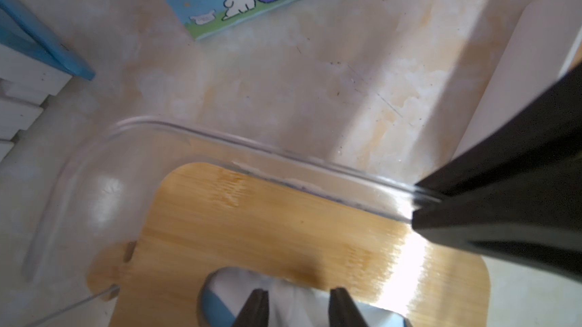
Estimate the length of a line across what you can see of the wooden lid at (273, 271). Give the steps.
Real size ≈ 17.8 cm
Opposite edges: (91, 271), (487, 271)
Apparent size = 487 - 91 = 396 px
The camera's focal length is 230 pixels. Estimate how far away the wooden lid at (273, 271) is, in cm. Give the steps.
Depth = focal length × real size / apparent size = 230 × 17.8 / 396 = 10.3 cm
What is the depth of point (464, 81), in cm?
18.0
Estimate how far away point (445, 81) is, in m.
0.179
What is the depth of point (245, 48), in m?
0.173
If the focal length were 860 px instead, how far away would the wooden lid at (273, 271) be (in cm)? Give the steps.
Depth = focal length × real size / apparent size = 860 × 17.8 / 396 = 38.7 cm
